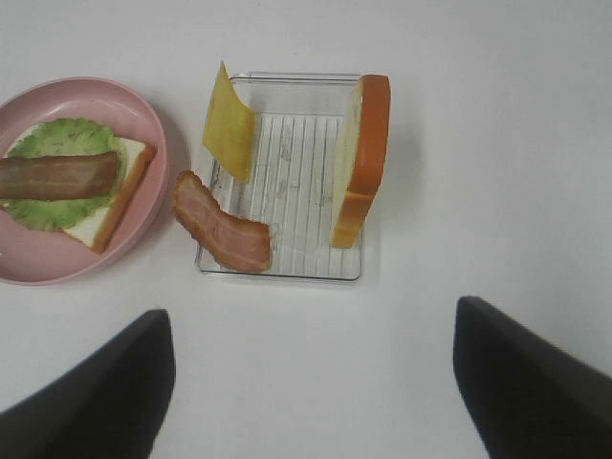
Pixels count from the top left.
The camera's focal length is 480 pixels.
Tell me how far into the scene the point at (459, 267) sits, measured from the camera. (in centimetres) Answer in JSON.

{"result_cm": 41.3}

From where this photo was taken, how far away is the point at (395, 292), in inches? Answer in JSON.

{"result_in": 16.1}

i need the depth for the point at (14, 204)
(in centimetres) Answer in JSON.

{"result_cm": 43.2}

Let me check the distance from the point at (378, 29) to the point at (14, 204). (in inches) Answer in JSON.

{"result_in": 15.6}

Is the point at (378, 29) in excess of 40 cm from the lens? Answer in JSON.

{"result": true}

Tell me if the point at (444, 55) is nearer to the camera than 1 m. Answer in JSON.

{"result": true}

